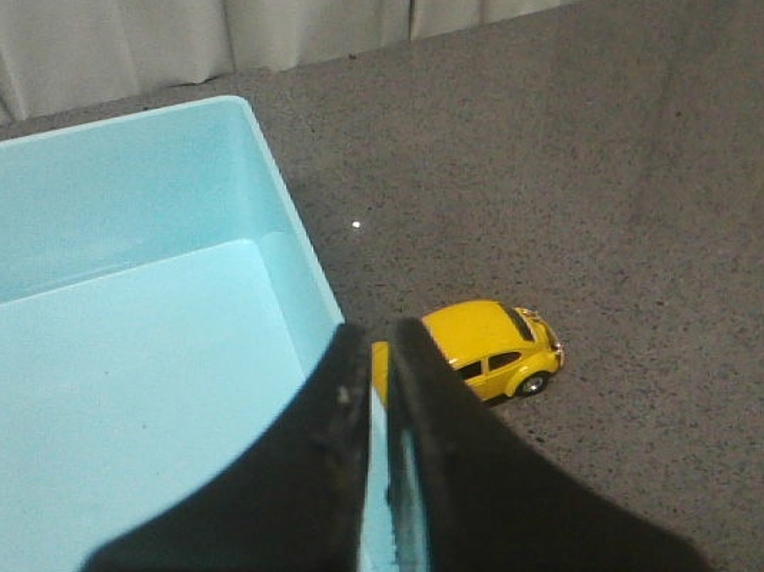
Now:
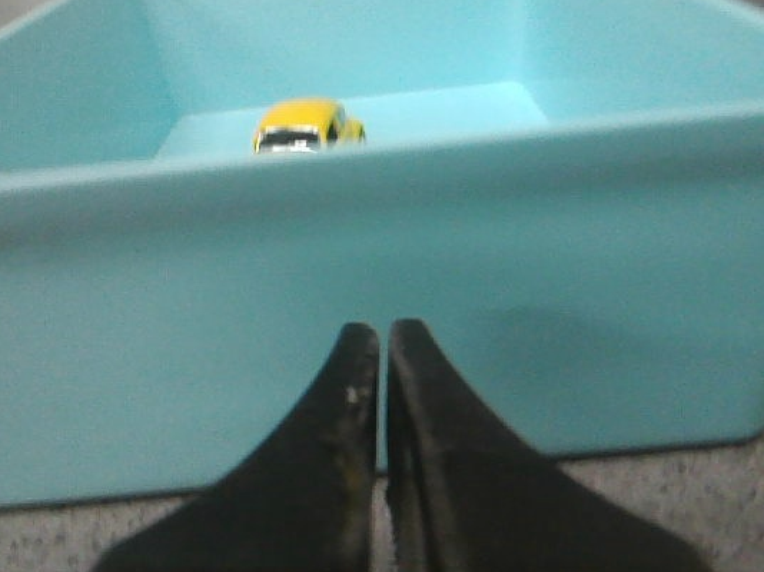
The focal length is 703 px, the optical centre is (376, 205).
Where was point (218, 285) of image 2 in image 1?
out of view
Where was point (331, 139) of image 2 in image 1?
hidden
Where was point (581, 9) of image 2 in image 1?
[295, 273]
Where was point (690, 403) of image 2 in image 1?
out of view
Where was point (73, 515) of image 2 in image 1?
out of view
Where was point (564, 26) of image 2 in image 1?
[283, 262]
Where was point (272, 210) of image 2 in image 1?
out of view
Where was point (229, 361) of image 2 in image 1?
out of view
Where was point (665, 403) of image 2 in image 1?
out of view
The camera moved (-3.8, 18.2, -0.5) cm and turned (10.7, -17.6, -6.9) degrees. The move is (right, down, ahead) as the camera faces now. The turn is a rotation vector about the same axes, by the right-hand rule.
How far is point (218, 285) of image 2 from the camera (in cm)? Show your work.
In image 1: out of view, so can't triangulate
Estimated depth ~ 14.6 cm
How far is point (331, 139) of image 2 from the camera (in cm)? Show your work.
In image 1: hidden, so can't triangulate
Estimated depth ~ 31.8 cm
